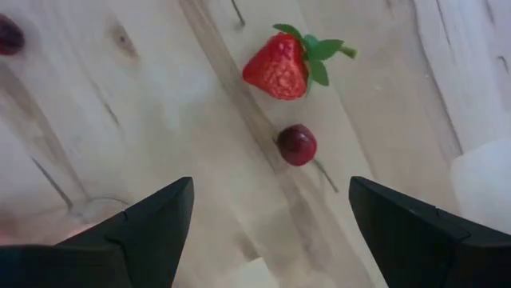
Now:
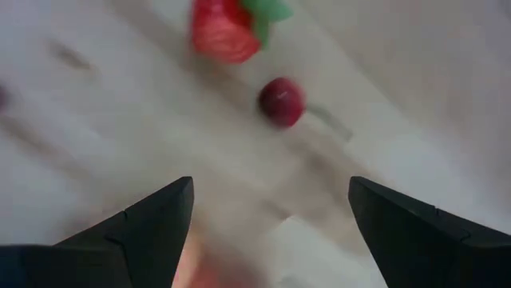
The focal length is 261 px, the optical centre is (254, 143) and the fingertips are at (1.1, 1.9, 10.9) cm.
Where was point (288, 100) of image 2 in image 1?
[307, 143]
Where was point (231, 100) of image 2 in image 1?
[250, 129]
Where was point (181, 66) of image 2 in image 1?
[223, 86]
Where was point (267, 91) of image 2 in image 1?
[291, 130]
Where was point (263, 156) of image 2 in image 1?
[256, 189]
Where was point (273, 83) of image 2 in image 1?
[296, 127]
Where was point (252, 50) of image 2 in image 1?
[298, 94]
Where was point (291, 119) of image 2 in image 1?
[304, 160]
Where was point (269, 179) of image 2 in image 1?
[254, 214]
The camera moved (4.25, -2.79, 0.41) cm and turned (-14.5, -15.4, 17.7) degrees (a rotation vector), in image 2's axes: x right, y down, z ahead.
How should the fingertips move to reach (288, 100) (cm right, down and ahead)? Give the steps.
Same point in image 1: (307, 143)
Lens distortion: small
With the camera's turn undone = (307, 143) rotated by (14.5, 15.4, -17.7) degrees = (376, 42)
Parallax in x = 376 - 288 = 88 px
Pixels from centre = 376 - 254 = 122 px
Depth = (focal length * move right - pixels from centre * move ahead) / parallax = (261 * 4.25 - 122 * 0.41) / 88 = (1109.25 - 50.02) / 88 = 1059.23 / 88 = 12.0 cm
Right of the camera = (x - centre x) * depth / focal length = (288 - 254) * 12.0 / 261 = 1.6 cm
Down from the camera = (y - centre y) * depth / focal length = (100 - 143) * 12.0 / 261 = -2.0 cm
Offset = (right, down, depth) - fingertips = (1.6, -2.0, 12.0) - (1.1, 1.9, 10.9) = (0.5, -3.9, 1.1) cm
Between the fingers? no
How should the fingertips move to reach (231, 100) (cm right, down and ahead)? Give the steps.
Same point in image 1: (250, 129)
Lens distortion: small
With the camera's turn undone = (250, 129) rotated by (14.5, 15.4, -17.7) degrees = (307, 50)
Parallax in x = 307 - 231 = 76 px
Pixels from centre = 307 - 254 = 53 px
Depth = (focal length * move right - pixels from centre * move ahead) / parallax = (261 * 4.25 - 53 * 0.41) / 76 = (1109.25 - 21.73) / 76 = 1087.52 / 76 = 14.3 cm
Right of the camera = (x - centre x) * depth / focal length = (231 - 254) * 14.3 / 261 = -1.3 cm
Down from the camera = (y - centre y) * depth / focal length = (100 - 143) * 14.3 / 261 = -2.4 cm
Offset = (right, down, depth) - fingertips = (-1.3, -2.4, 14.3) - (1.1, 1.9, 10.9) = (-2.4, -4.3, 3.4) cm
Between the fingers? no
